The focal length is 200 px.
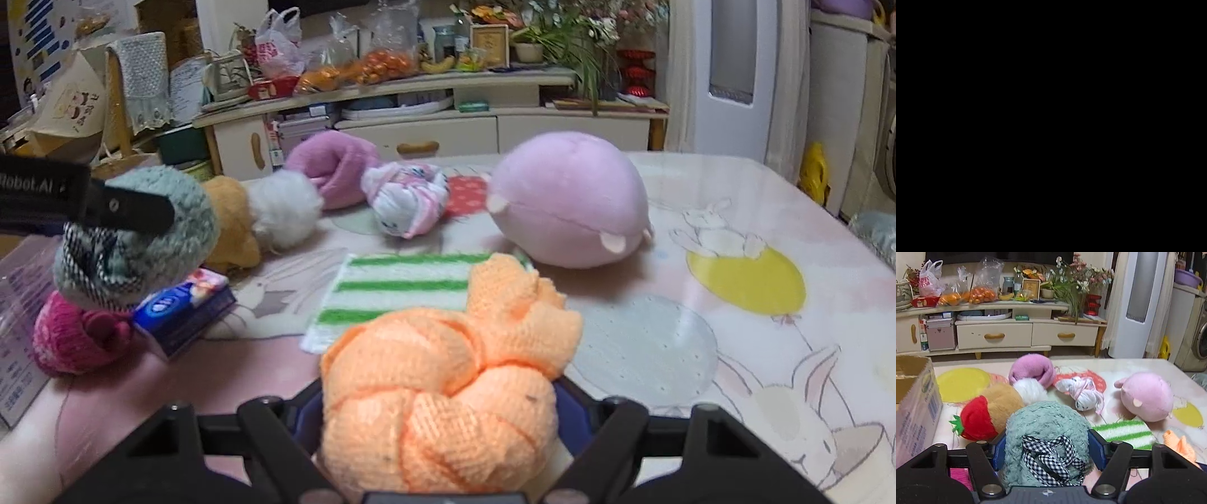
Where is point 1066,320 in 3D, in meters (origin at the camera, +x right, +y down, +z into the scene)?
(0.094, -0.354, 1.158)

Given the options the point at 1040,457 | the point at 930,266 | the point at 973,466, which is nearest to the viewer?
the point at 973,466

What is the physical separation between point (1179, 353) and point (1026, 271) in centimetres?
128.2

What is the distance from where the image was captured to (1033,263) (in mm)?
1151

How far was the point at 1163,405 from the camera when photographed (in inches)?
10.16

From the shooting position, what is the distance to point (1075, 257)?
3.763 ft

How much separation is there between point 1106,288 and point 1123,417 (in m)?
1.198

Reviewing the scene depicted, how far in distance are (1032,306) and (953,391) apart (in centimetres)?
86.2

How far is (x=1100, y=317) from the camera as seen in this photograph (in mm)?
1290

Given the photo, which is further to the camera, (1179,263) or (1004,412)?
(1179,263)

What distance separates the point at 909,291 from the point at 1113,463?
1406 mm

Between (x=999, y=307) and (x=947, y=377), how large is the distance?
30.81 inches

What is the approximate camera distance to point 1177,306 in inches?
47.77

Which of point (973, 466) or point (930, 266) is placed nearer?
point (973, 466)

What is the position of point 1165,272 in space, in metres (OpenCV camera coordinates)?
(0.772, -0.727, 0.998)

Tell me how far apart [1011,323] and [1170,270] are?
1108 millimetres

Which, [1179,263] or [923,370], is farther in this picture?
[1179,263]

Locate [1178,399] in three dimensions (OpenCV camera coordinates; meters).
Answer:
(0.283, 0.045, 0.363)

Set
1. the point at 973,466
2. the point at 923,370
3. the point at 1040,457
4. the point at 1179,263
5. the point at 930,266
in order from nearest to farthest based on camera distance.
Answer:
1. the point at 973,466
2. the point at 1040,457
3. the point at 923,370
4. the point at 930,266
5. the point at 1179,263

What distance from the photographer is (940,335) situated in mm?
986

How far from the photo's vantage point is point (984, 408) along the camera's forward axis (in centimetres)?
19.7

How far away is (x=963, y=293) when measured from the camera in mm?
939

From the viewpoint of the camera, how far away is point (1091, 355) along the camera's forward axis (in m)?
1.376
